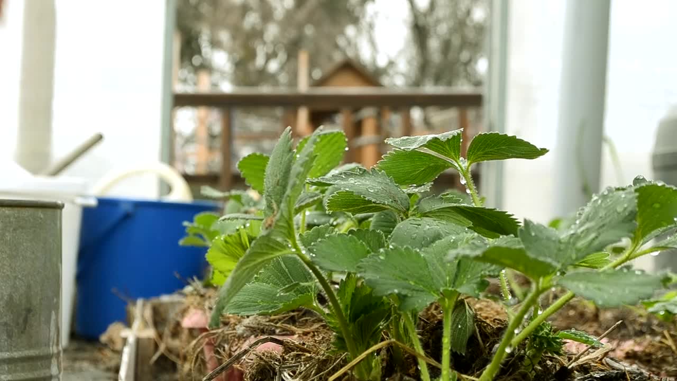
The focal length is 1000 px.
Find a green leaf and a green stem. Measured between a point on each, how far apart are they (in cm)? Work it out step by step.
Green leaf: at (423, 273), depth ≈ 61.6 cm
Green stem: at (570, 296), depth ≈ 62.9 cm
Difference across the image ≈ 9.4 cm
Depth difference = 62.9 − 61.6 = 1.3 cm
Straight-line distance = √(difference across the image² + depth difference²) = √(9.4² + 1.3²) = 9.5 cm
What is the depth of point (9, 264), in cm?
71.4
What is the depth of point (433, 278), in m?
0.617
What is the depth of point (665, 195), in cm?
61.9
